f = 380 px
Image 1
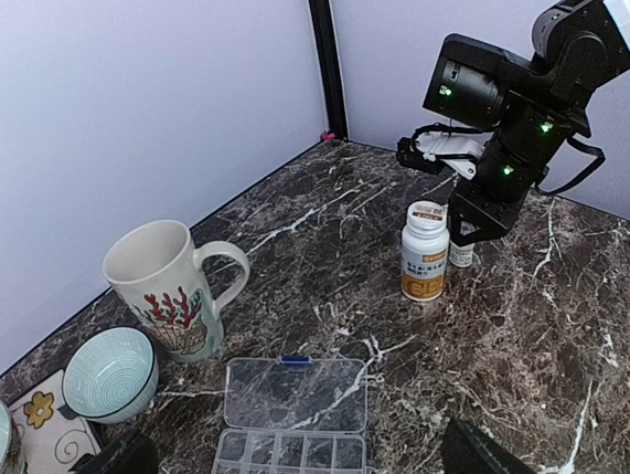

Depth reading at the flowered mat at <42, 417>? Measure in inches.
12.7 inches from the camera.
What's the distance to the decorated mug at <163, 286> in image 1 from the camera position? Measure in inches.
12.2 inches.
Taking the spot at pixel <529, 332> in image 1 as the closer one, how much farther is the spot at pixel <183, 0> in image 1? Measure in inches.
I'd say 5.2 inches.
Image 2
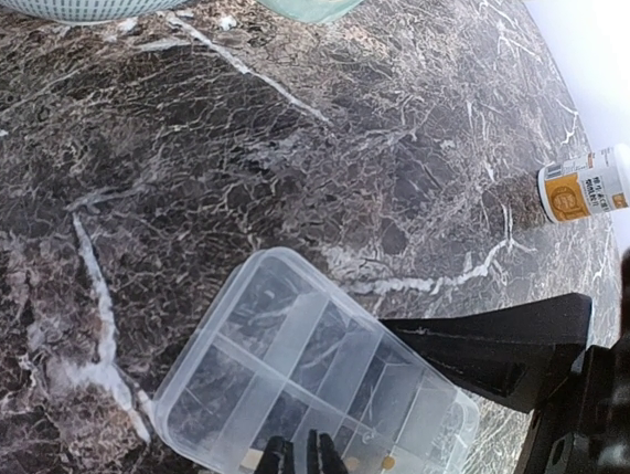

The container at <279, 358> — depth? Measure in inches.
4.8 inches.
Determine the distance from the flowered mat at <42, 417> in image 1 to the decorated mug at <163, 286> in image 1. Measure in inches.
Looks like 9.7 inches.
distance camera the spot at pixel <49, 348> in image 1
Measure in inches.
That's 16.5 inches.
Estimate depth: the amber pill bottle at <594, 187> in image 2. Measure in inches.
9.3 inches, roughly.
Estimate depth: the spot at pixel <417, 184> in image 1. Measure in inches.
23.7 inches or so.
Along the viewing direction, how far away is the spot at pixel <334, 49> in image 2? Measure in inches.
The spot at pixel <334, 49> in image 2 sits about 6.7 inches away.
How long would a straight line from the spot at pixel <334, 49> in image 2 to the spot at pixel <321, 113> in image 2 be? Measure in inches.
My estimate is 1.6 inches.
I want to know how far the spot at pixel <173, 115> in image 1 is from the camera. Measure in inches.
I'd estimate 21.2 inches.
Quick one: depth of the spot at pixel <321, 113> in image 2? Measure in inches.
The camera is 6.1 inches from the spot at pixel <321, 113> in image 2.
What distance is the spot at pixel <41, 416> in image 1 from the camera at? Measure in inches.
Around 12.7 inches.
